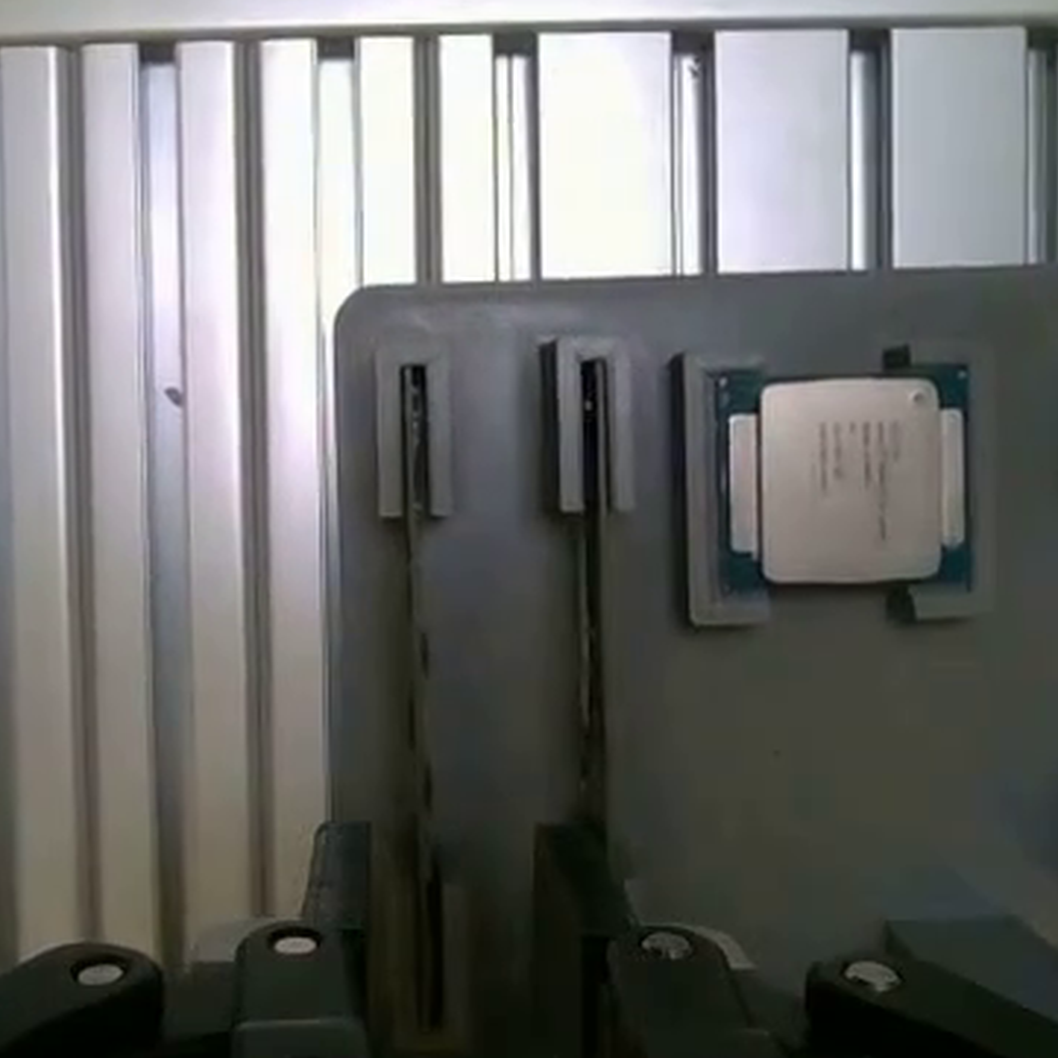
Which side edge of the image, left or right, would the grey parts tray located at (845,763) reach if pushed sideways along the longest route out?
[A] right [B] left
[B] left

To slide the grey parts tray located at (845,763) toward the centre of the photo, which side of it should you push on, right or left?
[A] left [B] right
[B] right

